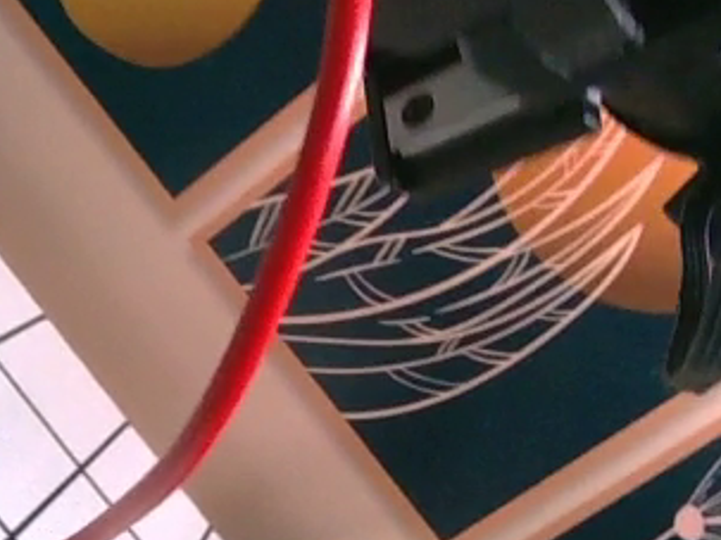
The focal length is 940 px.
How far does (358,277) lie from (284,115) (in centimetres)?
13.6

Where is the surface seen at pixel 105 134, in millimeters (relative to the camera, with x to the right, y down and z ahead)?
(-201, -107, 731)

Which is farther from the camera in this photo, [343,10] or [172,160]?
[172,160]

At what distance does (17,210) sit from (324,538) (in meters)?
0.37

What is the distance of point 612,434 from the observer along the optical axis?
73.3 centimetres

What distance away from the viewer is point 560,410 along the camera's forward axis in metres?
0.73

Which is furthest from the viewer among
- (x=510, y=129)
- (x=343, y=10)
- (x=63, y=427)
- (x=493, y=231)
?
(x=493, y=231)

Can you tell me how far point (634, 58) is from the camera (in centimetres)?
12.3

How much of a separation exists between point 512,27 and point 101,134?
0.66 metres

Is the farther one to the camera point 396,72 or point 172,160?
point 172,160

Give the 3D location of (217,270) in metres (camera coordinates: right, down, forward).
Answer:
(-0.114, 0.000, 0.740)

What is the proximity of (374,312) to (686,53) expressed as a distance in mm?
616

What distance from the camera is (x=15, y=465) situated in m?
0.54

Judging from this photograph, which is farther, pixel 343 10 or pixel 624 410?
pixel 624 410

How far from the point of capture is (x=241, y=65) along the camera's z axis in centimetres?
71.3

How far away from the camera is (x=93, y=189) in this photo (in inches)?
29.07

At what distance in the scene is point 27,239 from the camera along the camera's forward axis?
0.75 meters

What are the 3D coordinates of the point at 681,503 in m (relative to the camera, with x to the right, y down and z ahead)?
(0.244, 0.178, 0.737)

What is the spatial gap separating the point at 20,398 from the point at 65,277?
0.18m

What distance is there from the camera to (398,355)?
73.8 centimetres

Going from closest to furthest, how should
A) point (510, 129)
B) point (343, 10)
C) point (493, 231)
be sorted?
point (343, 10), point (510, 129), point (493, 231)

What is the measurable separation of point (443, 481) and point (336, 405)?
10.4 cm

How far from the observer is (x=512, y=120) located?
14.2 cm
